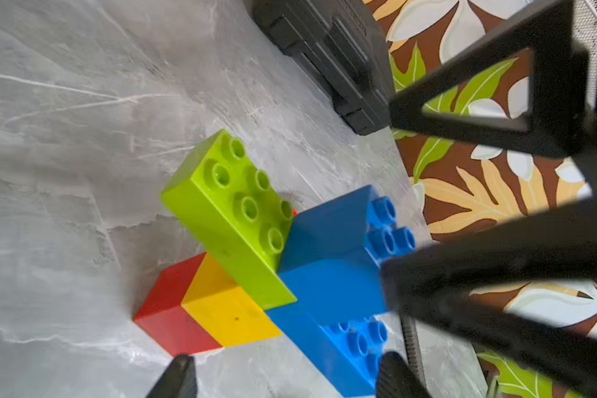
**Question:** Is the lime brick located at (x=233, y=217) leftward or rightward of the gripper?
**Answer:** left

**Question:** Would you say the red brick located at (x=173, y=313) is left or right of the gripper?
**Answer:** left

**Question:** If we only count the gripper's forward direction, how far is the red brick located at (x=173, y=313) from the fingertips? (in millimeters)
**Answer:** 68

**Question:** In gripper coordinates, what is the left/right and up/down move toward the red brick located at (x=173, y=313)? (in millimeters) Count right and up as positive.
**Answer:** -53, -54

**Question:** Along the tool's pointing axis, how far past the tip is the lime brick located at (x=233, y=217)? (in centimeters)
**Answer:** 5.3

